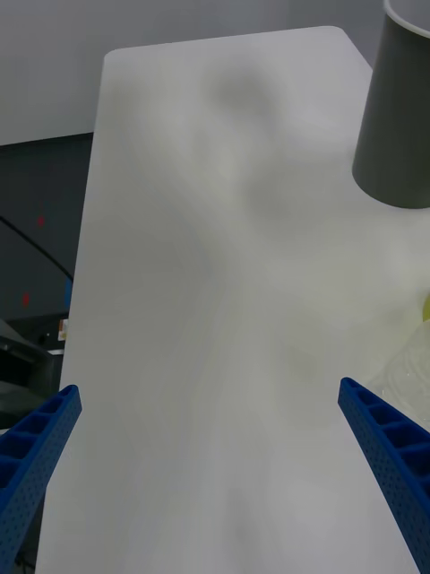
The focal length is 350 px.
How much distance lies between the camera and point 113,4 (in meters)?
1.50

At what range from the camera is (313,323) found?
0.44 meters

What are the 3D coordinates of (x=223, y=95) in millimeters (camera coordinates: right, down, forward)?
(26, -413, 745)

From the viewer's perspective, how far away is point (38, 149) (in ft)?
6.62

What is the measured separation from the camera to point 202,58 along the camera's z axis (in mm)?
842

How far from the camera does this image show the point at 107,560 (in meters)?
0.31

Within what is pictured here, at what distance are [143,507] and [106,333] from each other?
0.649ft

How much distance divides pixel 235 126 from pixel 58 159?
1.61 m

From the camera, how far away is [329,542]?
31.6cm

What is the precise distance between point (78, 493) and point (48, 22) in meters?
1.89

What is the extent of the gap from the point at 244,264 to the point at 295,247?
8.0 cm

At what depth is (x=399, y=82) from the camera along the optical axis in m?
0.41

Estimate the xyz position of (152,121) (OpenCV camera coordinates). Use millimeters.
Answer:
(-117, -335, 697)

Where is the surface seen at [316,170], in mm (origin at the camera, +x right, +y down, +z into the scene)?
(179, -203, 598)

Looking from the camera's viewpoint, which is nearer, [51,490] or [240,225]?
[51,490]

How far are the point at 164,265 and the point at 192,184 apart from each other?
0.17 m

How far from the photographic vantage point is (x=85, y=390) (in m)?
0.40

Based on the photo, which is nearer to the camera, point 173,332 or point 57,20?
point 173,332

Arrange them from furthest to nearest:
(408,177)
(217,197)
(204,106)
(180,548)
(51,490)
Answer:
(204,106) > (217,197) > (408,177) > (51,490) > (180,548)

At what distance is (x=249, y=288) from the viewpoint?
0.47 meters

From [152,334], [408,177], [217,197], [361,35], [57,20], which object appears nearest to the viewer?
[152,334]

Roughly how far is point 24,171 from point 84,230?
169.7cm

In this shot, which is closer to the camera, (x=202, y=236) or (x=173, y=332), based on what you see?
(x=173, y=332)
